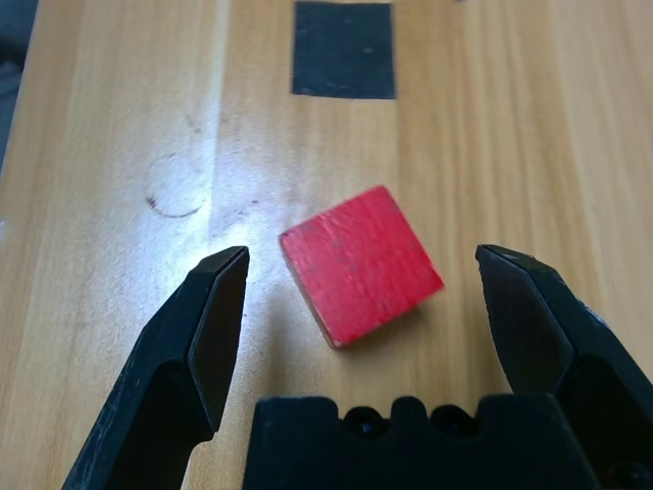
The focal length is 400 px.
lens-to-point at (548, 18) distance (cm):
20.0
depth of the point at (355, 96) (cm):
18.2
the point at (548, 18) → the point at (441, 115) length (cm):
8.4
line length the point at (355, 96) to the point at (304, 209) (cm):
6.0
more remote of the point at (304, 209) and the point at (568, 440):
point at (304, 209)
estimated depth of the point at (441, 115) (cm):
18.1
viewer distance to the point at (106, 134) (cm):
17.1
